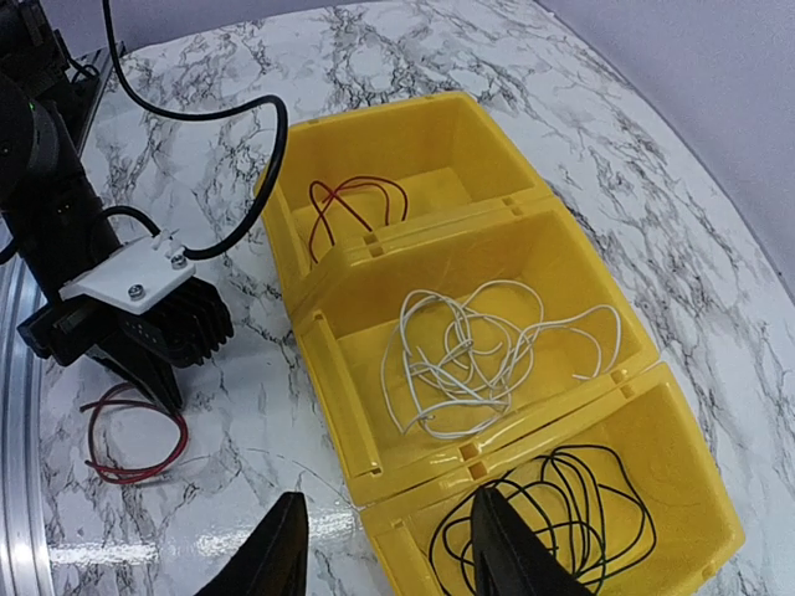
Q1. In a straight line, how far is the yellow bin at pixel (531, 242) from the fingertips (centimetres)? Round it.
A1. 22

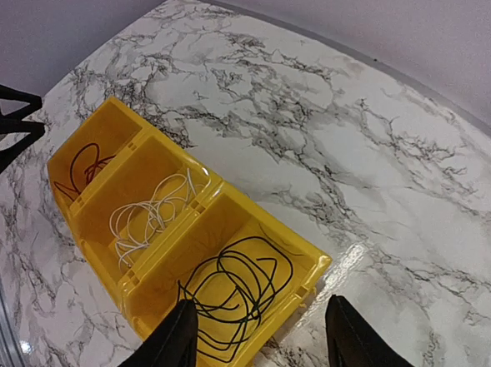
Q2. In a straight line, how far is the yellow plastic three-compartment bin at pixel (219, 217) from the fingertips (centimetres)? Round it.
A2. 18

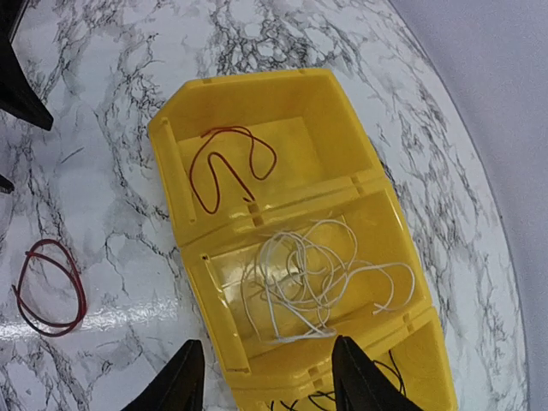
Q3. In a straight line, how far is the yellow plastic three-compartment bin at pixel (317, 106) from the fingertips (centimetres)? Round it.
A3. 25

